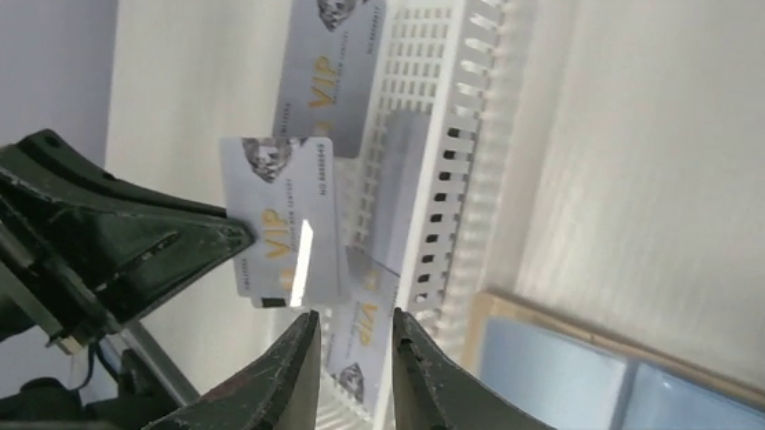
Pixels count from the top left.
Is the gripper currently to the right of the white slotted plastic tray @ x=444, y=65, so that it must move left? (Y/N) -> N
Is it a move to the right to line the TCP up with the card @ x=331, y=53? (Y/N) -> N
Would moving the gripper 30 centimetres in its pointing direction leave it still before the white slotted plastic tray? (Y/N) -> N
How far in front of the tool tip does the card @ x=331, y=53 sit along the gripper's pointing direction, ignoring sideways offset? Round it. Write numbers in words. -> Nineteen centimetres
